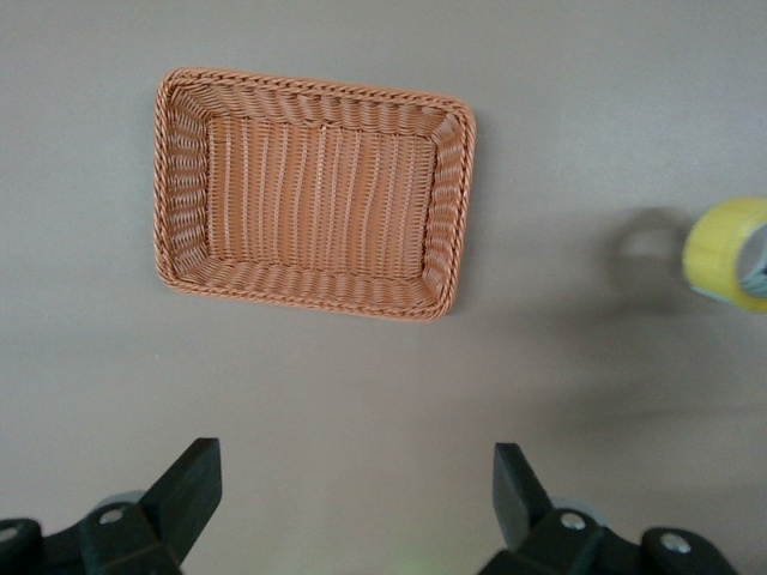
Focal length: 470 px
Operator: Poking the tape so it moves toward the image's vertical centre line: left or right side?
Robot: right
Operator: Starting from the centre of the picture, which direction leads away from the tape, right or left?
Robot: left
